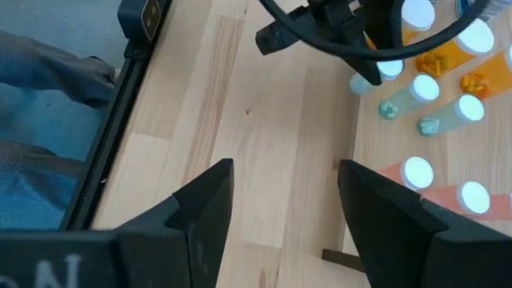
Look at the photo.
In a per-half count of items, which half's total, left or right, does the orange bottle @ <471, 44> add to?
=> right
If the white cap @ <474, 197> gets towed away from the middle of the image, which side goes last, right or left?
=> left
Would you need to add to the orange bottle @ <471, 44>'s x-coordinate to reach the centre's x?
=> no
